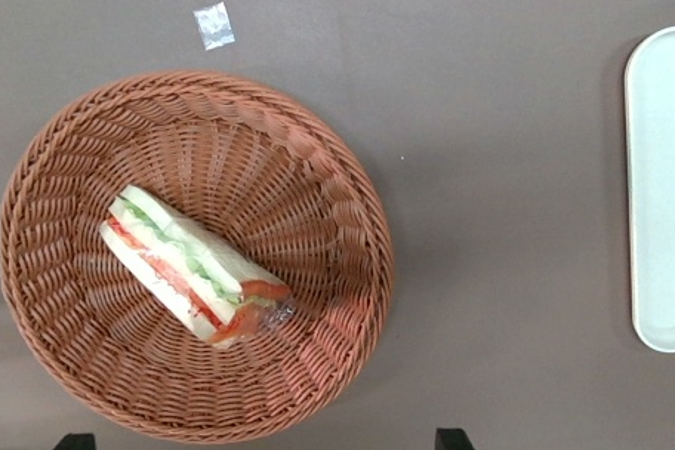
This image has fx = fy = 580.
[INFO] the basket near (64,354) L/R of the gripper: Left
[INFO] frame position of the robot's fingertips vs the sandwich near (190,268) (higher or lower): Lower
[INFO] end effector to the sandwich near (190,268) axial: 221 millimeters
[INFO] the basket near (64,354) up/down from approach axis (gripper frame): Down by 98 millimeters
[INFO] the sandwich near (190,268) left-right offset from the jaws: Left by 63 millimeters
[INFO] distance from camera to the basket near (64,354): 464 millimeters
